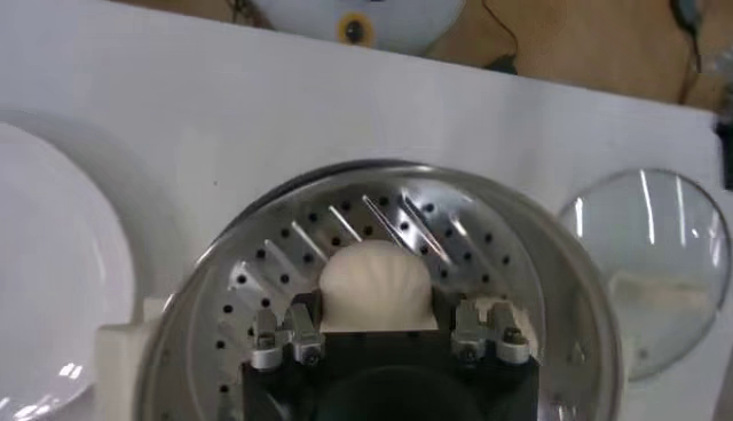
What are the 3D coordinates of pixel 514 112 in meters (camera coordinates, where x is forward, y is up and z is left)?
(0.427, 0.119, -0.165)

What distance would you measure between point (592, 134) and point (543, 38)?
3.309 feet

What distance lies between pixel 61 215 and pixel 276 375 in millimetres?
360

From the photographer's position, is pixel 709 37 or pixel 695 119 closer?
pixel 695 119

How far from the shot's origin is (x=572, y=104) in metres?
0.434

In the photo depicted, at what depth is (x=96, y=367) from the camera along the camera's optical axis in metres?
0.221

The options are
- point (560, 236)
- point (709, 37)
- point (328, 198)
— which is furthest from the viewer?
point (709, 37)

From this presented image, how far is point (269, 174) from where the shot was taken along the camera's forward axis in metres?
0.403

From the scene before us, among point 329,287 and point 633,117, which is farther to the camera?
point 633,117

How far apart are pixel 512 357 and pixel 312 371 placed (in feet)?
0.256

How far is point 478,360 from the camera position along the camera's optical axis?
0.148 m

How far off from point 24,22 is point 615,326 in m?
0.553

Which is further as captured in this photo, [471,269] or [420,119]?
[420,119]

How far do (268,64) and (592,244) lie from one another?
0.429 meters

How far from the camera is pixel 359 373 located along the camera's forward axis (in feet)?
0.450

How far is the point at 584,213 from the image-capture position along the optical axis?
0.457 meters

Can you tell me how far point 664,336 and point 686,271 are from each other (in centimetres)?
9.4

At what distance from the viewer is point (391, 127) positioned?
413 mm

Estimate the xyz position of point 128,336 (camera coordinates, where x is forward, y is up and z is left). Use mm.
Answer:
(217, -69, 140)

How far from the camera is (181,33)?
1.209 feet

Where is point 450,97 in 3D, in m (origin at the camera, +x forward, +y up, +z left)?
(0.415, 0.132, -0.090)

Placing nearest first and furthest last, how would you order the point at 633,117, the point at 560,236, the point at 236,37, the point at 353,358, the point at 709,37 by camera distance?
the point at 353,358 → the point at 560,236 → the point at 236,37 → the point at 633,117 → the point at 709,37

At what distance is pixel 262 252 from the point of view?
271mm
